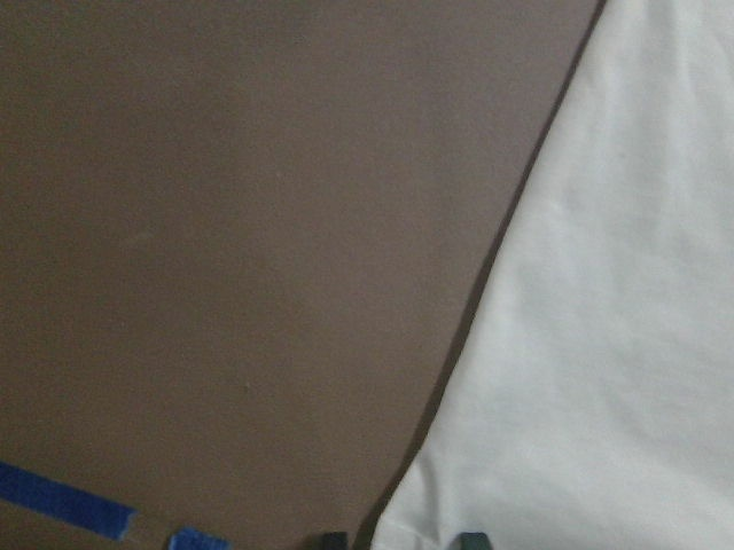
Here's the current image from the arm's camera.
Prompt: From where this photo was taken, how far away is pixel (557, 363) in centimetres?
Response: 15.3 cm

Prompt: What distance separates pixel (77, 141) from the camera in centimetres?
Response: 15.1 cm

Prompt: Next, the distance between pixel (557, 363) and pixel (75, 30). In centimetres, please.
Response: 16.8 cm

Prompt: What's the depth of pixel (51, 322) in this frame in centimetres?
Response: 15.0 cm

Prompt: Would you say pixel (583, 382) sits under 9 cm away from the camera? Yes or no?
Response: No

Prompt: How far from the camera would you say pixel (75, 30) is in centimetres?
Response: 15.2 cm

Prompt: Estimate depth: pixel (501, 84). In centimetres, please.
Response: 15.5 cm

